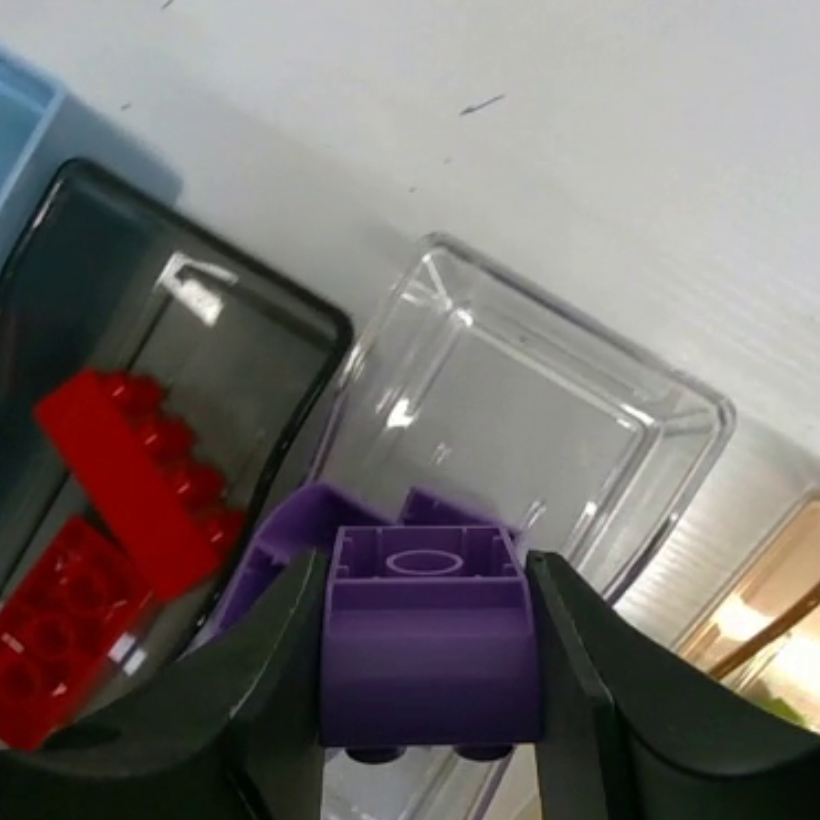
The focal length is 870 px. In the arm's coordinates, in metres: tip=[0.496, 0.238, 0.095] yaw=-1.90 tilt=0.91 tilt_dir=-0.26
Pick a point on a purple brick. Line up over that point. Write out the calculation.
Purple brick: pixel (427, 619)
Where the gripper would land: (430, 568)
Error right in the image ≈ 0.003 m
Error up in the image ≈ -0.005 m
Image right, in the arm's axes = (cos(yaw), sin(yaw)) = (cos(-1.90), sin(-1.90)) = (-0.323, -0.946)
Image up, in the arm's axes = (-sin(yaw), cos(yaw)) = (0.946, -0.323)
Move = error right × image right + error up × image up = 0.003 × (-0.323, -0.946) + (-0.005) × (0.946, -0.323) = (-0.006, -0.001) m
New position = tip + move = (0.496, 0.238) + (-0.006, -0.001) = (0.490, 0.237) m
Length of the move = √((-0.006)² + (-0.001)²) = 0.006 m
Lined up to begin with (within 0.02 m)? 0.006 < 0.02, so yes
